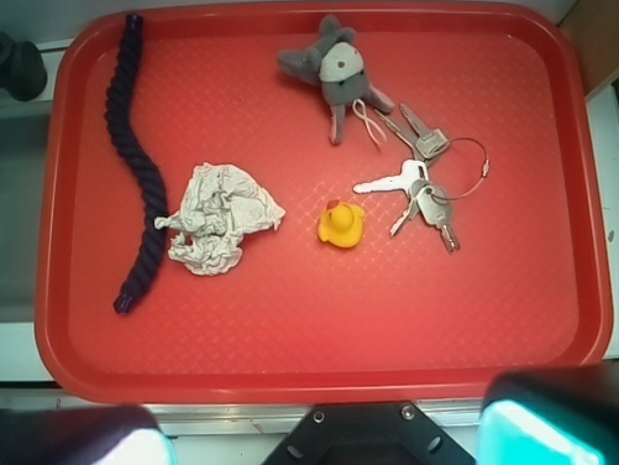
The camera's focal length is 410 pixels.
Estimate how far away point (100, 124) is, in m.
0.30
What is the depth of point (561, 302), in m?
0.29
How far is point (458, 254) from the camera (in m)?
0.29
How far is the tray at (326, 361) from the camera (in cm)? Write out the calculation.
Actual size ≈ 29.0 cm
Edges: (312, 1), (327, 401)
Size in the image = sqrt((327 - 312)^2 + (401 - 1)^2) = 400 px
Distance from the camera = focal length * actual size / size in the image = 410 * 29.0 / 400 = 29.7 cm
